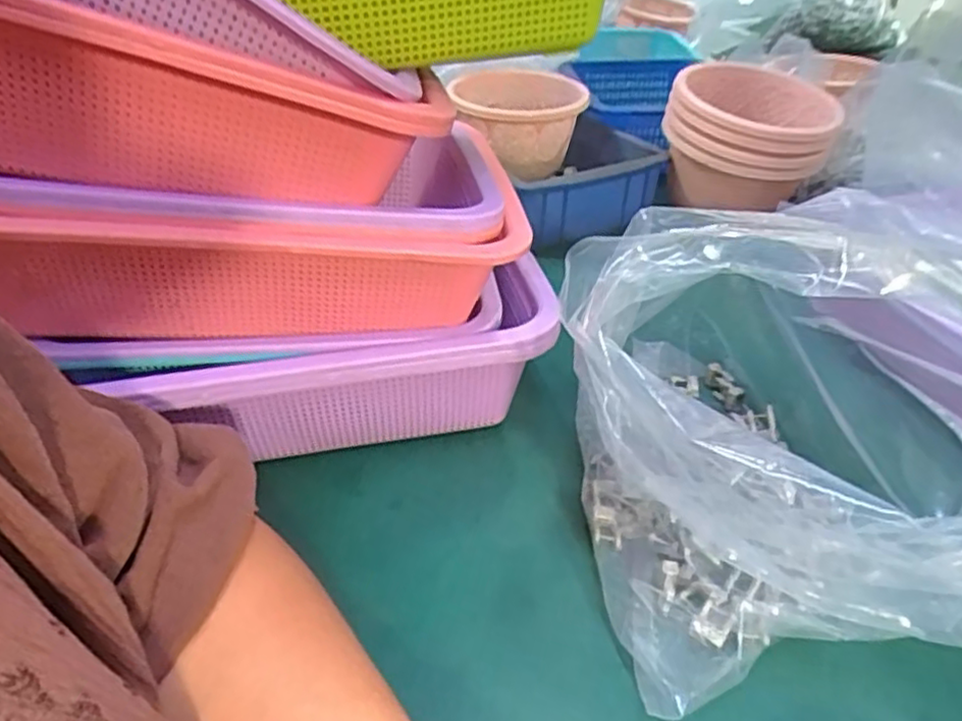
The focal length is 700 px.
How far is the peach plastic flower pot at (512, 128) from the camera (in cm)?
76.3
